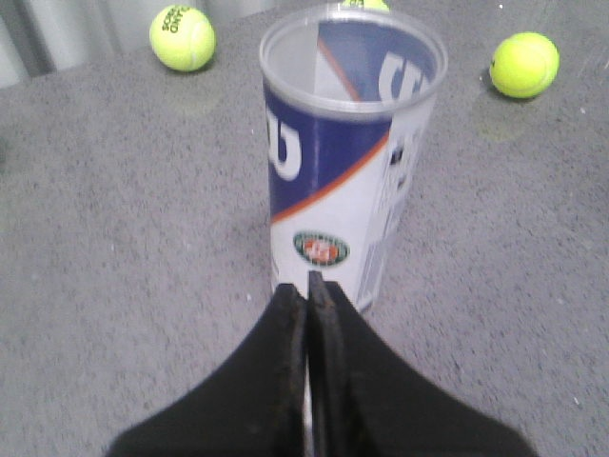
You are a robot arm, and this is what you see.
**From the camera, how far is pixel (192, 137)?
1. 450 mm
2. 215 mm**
1. 450 mm

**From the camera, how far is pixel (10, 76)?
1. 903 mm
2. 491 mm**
2. 491 mm

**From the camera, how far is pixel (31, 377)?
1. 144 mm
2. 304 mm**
2. 304 mm

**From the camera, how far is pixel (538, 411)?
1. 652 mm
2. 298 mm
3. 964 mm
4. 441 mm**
2. 298 mm

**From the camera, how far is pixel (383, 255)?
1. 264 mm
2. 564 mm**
1. 264 mm

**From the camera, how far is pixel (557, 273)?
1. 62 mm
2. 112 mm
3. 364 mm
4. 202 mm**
3. 364 mm

